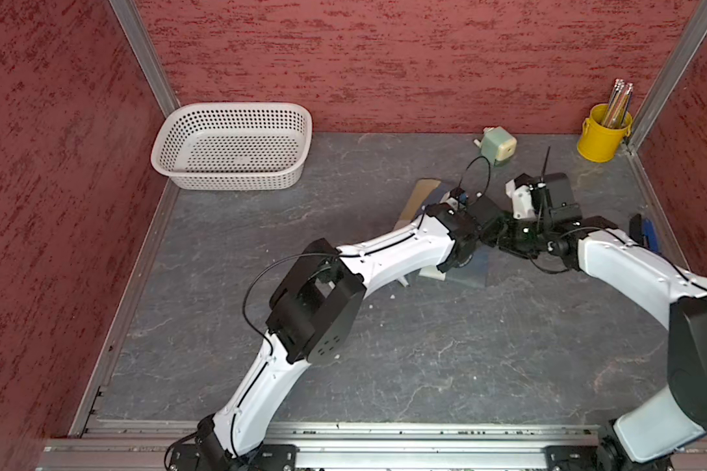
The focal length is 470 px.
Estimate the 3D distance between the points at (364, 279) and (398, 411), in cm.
38.7
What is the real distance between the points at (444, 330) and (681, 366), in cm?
47.5
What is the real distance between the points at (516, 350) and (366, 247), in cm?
45.9
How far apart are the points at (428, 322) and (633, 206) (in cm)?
57.4
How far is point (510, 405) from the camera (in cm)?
82.4
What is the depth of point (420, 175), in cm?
115.8
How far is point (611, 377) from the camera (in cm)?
86.1
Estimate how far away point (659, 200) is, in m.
1.168
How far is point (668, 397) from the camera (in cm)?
54.3
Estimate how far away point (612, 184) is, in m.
1.155
